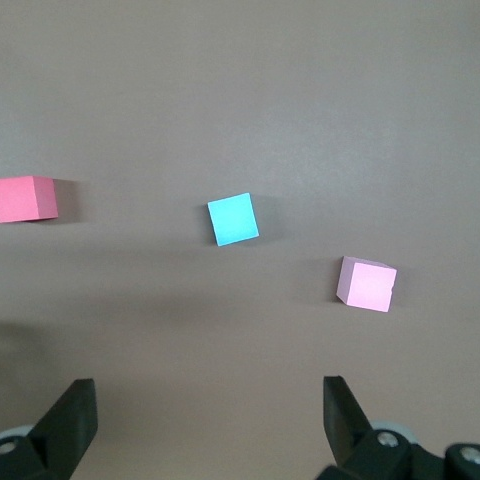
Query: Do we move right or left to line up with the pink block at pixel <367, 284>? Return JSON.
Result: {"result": "right"}
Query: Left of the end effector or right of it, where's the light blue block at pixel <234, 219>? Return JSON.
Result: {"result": "right"}
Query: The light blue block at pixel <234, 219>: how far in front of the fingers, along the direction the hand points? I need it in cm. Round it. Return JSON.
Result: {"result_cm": 37}
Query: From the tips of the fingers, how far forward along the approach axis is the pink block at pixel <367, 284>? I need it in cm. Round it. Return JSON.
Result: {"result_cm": 37}
